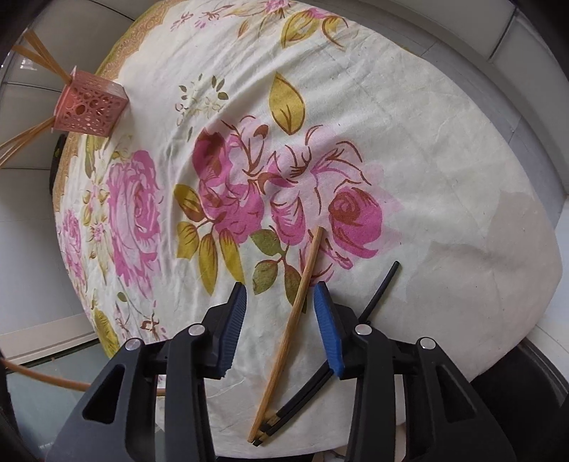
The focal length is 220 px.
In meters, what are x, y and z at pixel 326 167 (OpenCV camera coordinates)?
(0.027, -0.040, 0.124)

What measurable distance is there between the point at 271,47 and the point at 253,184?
120 mm

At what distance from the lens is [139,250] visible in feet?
0.647

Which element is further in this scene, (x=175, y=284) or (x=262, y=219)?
(x=175, y=284)

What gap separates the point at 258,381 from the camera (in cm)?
15.1

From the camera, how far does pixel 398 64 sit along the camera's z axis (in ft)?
0.316

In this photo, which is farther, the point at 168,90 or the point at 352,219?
the point at 168,90

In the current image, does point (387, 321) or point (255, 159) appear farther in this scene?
point (255, 159)

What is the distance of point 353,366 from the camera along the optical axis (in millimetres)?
63

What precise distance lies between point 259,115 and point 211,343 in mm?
141

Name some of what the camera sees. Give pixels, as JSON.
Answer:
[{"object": "holder", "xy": [91, 106]}]

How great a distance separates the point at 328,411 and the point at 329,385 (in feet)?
0.105

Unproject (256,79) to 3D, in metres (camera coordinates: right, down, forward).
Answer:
(-0.018, -0.117, 0.134)

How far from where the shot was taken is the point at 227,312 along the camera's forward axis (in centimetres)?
9.0

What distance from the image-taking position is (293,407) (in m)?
0.138

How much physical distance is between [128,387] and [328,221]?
12.4cm

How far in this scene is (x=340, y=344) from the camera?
70 millimetres

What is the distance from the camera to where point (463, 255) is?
0.309 feet
